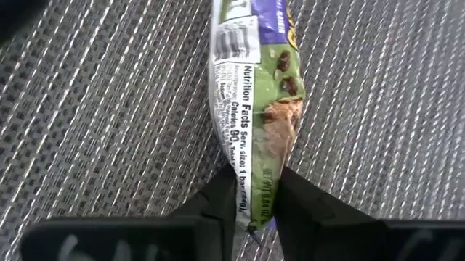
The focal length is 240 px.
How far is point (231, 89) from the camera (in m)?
0.094
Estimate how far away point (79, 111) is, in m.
0.104
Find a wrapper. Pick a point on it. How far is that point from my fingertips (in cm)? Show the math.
Where the fingertips would meet: at (255, 174), depth ≈ 11.0 cm
Wrapper: at (256, 83), depth ≈ 9.3 cm
Forward = object depth - fingertip depth = 9.3 - 11.0 = -1.7 cm
Right of the fingertips ≈ -0.1 cm
Down from the fingertips ≈ -3.9 cm
Total distance = √(forward² + right² + down²) = √((-1.7)² + (-0.1)² + (-3.9)²) = 4.3 cm
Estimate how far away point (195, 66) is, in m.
0.117
